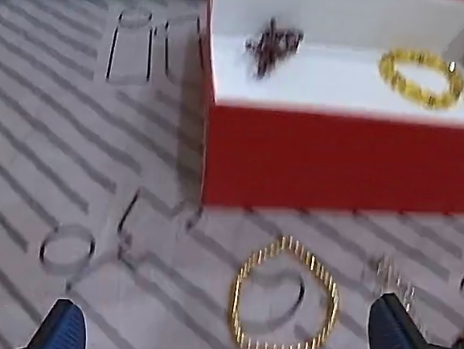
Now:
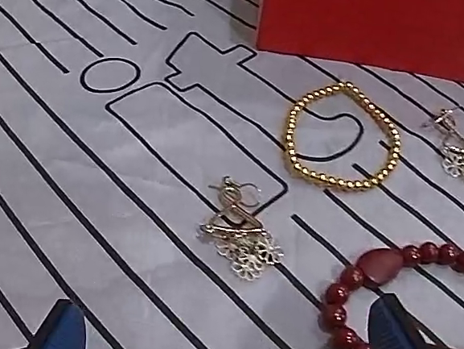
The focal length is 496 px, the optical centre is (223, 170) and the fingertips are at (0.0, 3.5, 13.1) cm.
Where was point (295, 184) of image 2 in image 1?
out of view
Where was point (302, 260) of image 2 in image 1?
out of view
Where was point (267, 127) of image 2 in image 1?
[214, 299]
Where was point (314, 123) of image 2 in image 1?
[258, 290]
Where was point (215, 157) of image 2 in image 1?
[168, 336]
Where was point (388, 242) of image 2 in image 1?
out of view
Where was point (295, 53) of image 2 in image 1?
[239, 205]
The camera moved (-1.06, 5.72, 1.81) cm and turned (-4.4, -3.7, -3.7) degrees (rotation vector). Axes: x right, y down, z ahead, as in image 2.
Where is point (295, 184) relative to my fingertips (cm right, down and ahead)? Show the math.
Match in image 1: out of view, so can't triangulate
Depth by eye ≈ 18.0 cm
Right of the camera = (x - centre x) * depth / focal length = (295 - 223) * 18.0 / 496 = 2.6 cm
Down from the camera = (y - centre y) * depth / focal length = (184 - 170) * 18.0 / 496 = 0.5 cm
From the fingertips = (right, down, depth) - fingertips = (2.6, 0.5, 18.0) - (0.0, 3.5, 13.1) = (2.6, -3.0, 4.9) cm
Between the fingers? no
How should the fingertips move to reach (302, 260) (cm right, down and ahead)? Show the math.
Match in image 1: out of view, so can't triangulate
Depth by eye ≈ 16.0 cm
Right of the camera = (x - centre x) * depth / focal length = (302 - 223) * 16.0 / 496 = 2.5 cm
Down from the camera = (y - centre y) * depth / focal length = (260 - 170) * 16.0 / 496 = 2.9 cm
From the fingertips = (right, down, depth) - fingertips = (2.5, 2.9, 16.0) - (0.0, 3.5, 13.1) = (2.5, -0.6, 2.9) cm
Between the fingers? no
